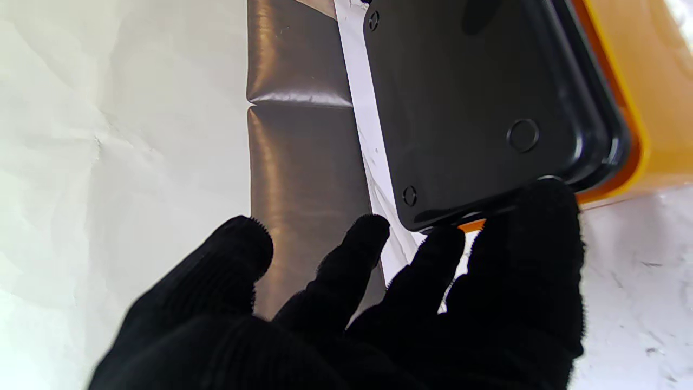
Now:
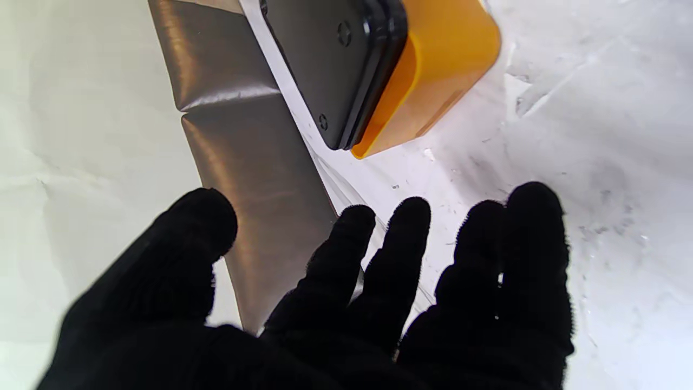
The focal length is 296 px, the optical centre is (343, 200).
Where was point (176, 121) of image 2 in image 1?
[241, 109]
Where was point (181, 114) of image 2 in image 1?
[249, 104]
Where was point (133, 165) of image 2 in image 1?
[189, 145]
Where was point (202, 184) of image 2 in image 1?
[250, 182]
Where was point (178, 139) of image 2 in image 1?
[240, 129]
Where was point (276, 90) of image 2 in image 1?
[348, 103]
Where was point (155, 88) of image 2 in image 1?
[231, 72]
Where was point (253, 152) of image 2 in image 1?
[310, 162]
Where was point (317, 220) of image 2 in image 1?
hidden
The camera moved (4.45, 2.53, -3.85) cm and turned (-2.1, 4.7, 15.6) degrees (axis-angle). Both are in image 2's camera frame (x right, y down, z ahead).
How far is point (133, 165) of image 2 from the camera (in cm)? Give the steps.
Match in image 1: (189, 145)
Lens distortion: small
Without the rotation = (189, 145) rotated by (2.1, -4.7, -15.6) degrees = (145, 180)
Parallax in y = 180 - 165 = 15 px
Pixels from centre = 180 - 200 = -20 px
Depth = (focal length * move down - pixels from centre * move ahead) / parallax = (296 * 2.53 - (-20) * (-3.85)) / 15 = (748.88 - 77) / 15 = 671.88 / 15 = 44.8 cm
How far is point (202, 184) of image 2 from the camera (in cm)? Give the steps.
Match in image 1: (250, 182)
Lens distortion: small
Without the rotation = (250, 182) rotated by (2.1, -4.7, -15.6) degrees = (220, 200)
Parallax in x = 220 - 202 = 18 px
Pixels from centre = 220 - 343 = -123 px
Depth = (focal length * move right - pixels from centre * move ahead) / parallax = (296 * 4.45 - (-123) * (-3.85)) / 18 = (1317.2 - 473.55) / 18 = 843.65 / 18 = 46.9 cm
